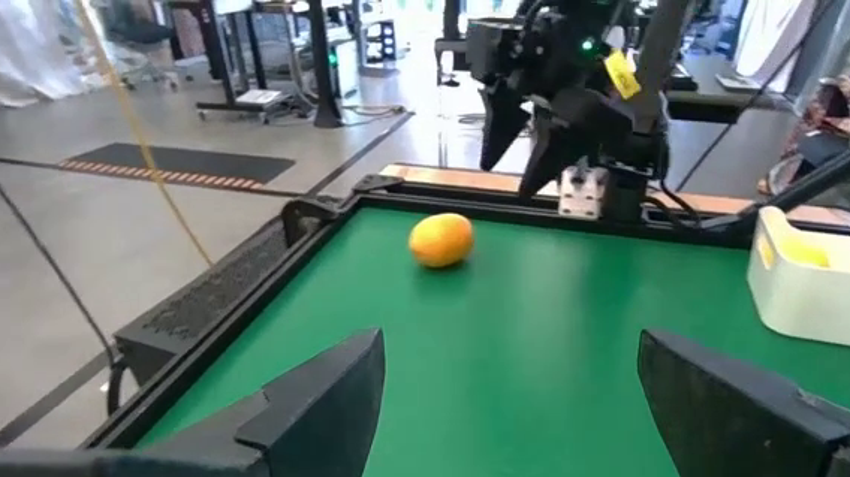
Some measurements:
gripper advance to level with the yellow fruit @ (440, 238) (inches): 16.7
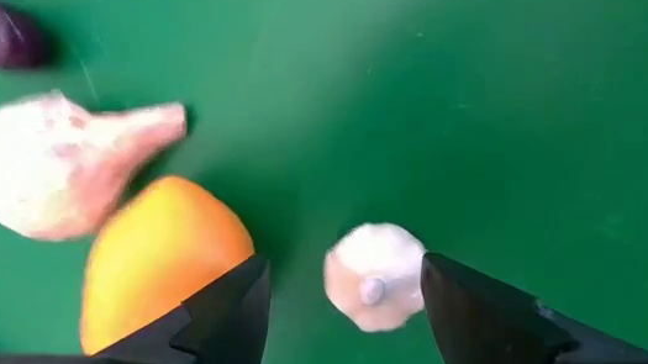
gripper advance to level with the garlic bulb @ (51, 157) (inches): 0.7
